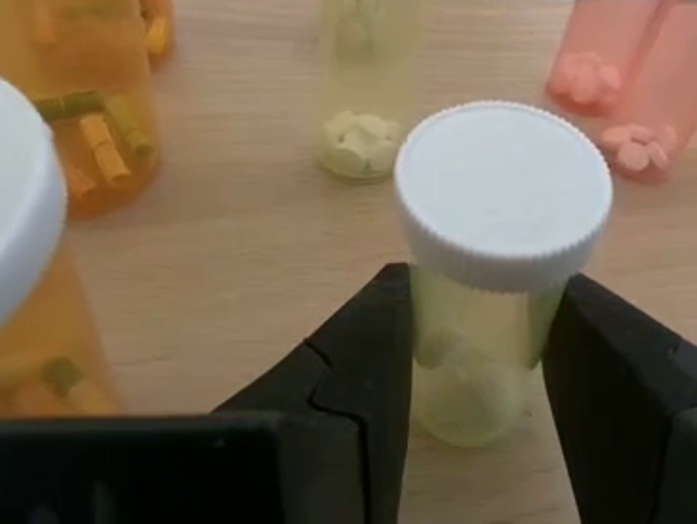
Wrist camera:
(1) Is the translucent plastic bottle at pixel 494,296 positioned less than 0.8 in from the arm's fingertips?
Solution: no
